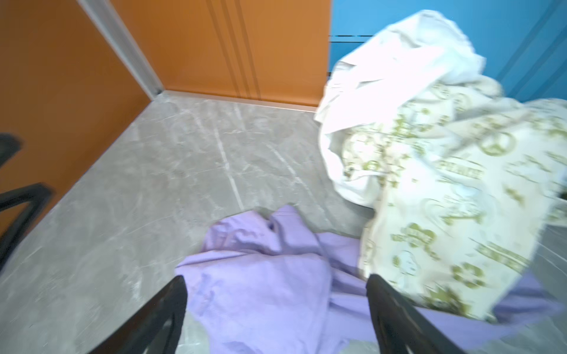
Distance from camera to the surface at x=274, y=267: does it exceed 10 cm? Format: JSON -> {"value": true}
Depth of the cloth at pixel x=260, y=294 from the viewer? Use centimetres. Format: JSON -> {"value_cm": 26.0}
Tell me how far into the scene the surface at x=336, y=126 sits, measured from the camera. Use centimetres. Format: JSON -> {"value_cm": 34.2}
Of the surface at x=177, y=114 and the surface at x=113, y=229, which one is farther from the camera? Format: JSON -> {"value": "surface at x=177, y=114"}
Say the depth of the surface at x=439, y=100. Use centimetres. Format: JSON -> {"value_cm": 32.9}
